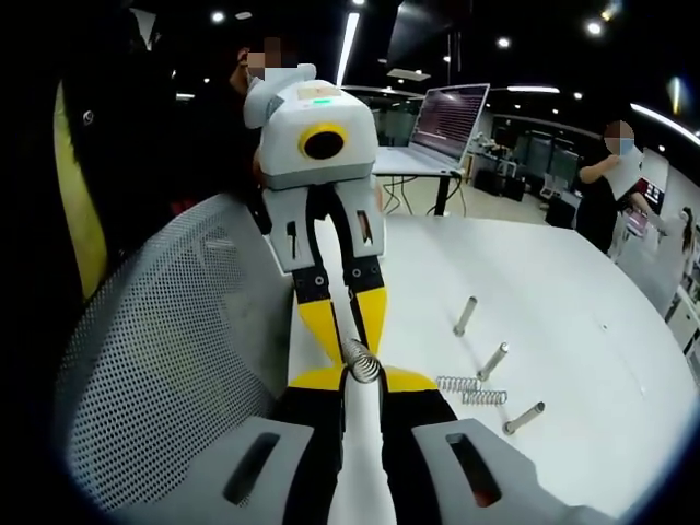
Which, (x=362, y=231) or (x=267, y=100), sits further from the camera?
(x=362, y=231)

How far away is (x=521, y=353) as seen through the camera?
0.243 metres

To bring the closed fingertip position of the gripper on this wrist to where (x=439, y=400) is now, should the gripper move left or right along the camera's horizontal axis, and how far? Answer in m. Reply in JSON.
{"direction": "right", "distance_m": 0.026}

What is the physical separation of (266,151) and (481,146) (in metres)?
5.250

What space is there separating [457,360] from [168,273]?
12.41 inches

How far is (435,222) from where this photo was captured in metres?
0.584

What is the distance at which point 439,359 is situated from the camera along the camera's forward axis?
246mm

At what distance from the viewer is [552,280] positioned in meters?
0.391

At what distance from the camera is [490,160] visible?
3758mm

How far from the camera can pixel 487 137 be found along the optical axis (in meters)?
4.163

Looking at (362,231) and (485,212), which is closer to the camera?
(362,231)

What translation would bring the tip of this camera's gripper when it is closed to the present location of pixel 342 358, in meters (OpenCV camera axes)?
(-0.014, -0.005, 0.012)

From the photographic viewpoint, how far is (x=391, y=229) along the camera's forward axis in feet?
1.742

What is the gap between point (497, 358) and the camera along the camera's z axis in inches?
7.71

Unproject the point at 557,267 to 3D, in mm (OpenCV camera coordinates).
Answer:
(517, 1, 441)

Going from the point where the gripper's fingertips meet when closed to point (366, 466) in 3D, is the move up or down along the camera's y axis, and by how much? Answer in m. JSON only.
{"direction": "down", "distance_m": 0.111}

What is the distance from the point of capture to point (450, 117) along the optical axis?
19.68 inches

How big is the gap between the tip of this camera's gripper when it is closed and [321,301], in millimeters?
51

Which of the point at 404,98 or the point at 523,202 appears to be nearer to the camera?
the point at 523,202

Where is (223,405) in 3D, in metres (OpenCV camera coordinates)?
(-0.120, 0.122, 0.153)

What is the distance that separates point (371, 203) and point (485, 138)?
17.421 ft

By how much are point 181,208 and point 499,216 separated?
11.779 ft

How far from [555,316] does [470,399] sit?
25.9cm

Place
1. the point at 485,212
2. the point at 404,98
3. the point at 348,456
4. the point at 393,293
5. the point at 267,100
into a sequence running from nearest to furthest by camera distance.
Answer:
the point at 267,100 → the point at 348,456 → the point at 393,293 → the point at 485,212 → the point at 404,98

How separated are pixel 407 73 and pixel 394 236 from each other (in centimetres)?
535.1

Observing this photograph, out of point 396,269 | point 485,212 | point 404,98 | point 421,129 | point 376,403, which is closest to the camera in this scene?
point 376,403

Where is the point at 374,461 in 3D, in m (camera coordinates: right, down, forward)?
(0.014, 0.170, 0.150)
